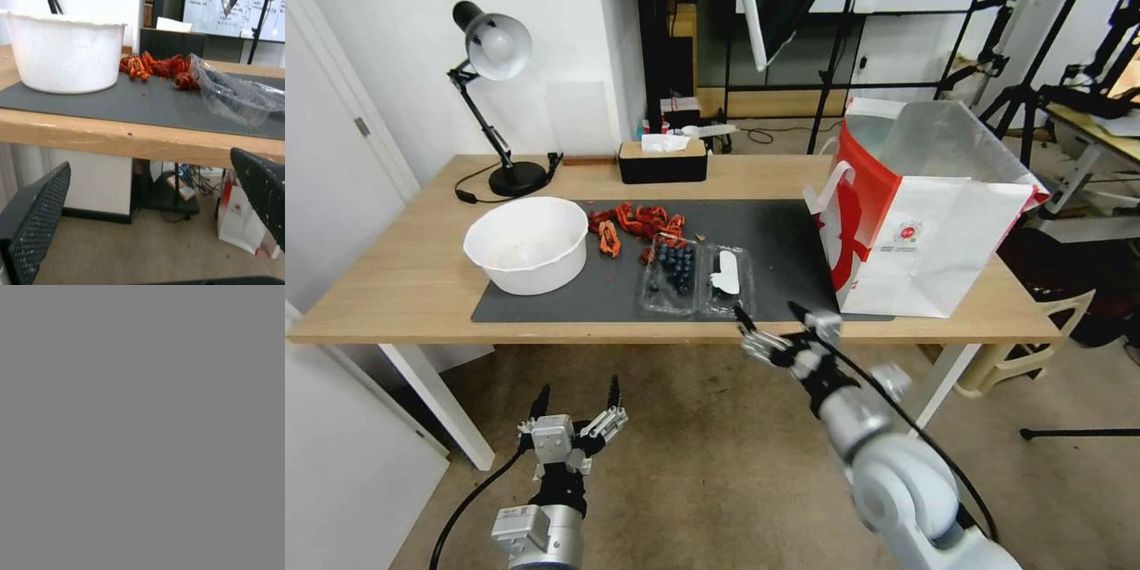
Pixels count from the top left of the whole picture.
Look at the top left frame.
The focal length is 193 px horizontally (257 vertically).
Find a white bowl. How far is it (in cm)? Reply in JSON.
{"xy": [63, 51], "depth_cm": 29.3}
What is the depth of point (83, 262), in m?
0.987
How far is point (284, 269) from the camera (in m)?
1.025
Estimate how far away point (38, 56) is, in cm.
29.7
